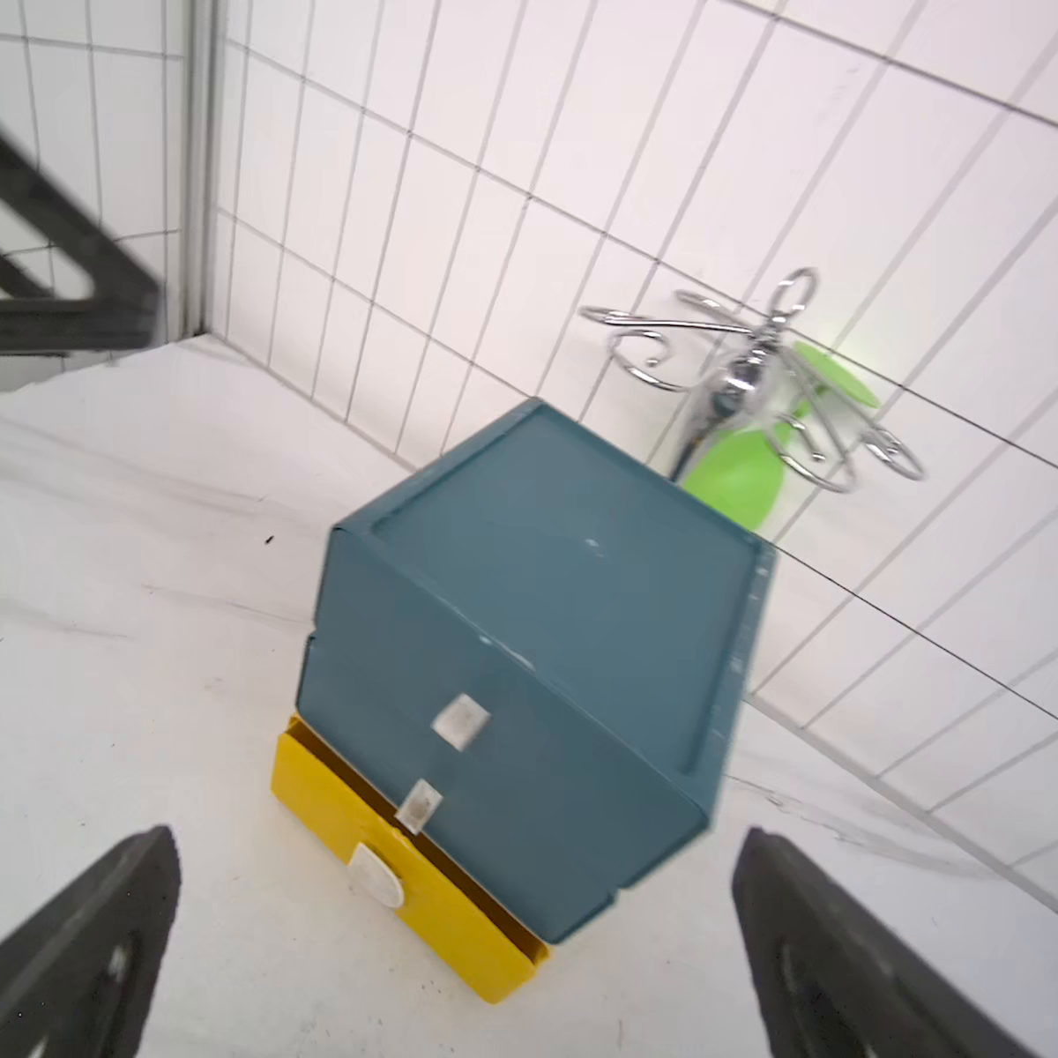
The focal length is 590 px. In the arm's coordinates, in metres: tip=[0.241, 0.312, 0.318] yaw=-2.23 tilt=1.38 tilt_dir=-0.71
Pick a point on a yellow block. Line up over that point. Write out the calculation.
Yellow block: pixel (453, 912)
Where the gripper would land: below the picture
Error right in the picture ≈ 0.069 m
Error up in the picture ≈ 0.094 m
Picture right, in the arm's axes = (cos(yaw), sin(yaw)) = (cos(-2.23), sin(-2.23)) = (-0.612, -0.790)
Picture up, in the arm's axes = (-sin(yaw), cos(yaw)) = (0.790, -0.612)
Move = error right × picture right + error up × picture up = 0.069 × (-0.612, -0.790) + 0.094 × (0.790, -0.612) = (0.032, -0.112) m
Target = tip + move = (0.241, 0.312) + (0.032, -0.112) = (0.273, 0.200) m
Length of the move = √(0.032² + (-0.112)²) = 0.116 m
Lined up to begin with (within 0.02 m)? 0.116 ≥ 0.02, so no
